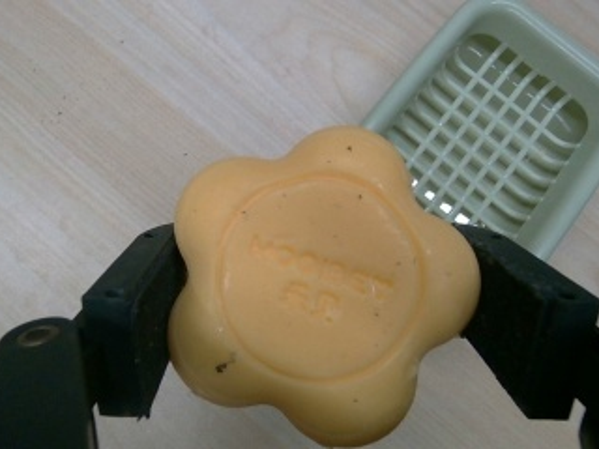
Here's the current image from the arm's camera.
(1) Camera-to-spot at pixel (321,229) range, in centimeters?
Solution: 7.4
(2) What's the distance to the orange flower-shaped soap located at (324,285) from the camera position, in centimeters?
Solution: 7.3
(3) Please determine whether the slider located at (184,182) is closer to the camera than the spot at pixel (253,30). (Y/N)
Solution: not visible
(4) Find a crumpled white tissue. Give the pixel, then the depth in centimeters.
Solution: crumpled white tissue not found
